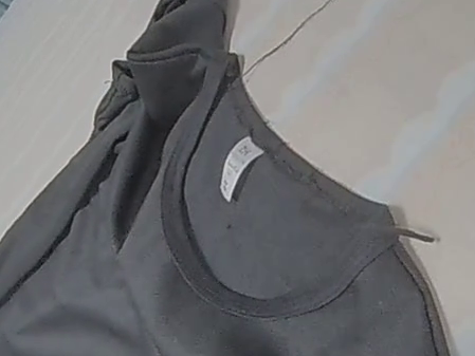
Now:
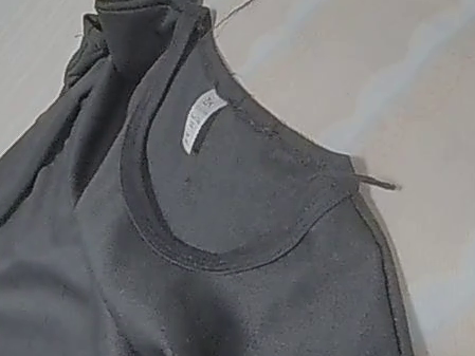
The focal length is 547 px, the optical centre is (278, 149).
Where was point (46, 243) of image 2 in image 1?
[87, 286]
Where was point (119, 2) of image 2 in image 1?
[149, 53]
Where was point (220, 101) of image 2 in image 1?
[257, 150]
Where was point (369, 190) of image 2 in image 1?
[410, 242]
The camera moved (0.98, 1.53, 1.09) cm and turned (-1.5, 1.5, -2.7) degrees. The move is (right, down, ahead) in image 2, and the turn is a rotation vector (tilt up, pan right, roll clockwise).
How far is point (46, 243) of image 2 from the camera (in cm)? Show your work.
Match in image 1: (87, 286)
Lens distortion: too large to triangulate
Estimated depth ≈ 32.4 cm
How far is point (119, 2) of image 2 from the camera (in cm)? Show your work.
Match in image 1: (149, 53)
Lens distortion: too large to triangulate
Estimated depth ≈ 29.6 cm
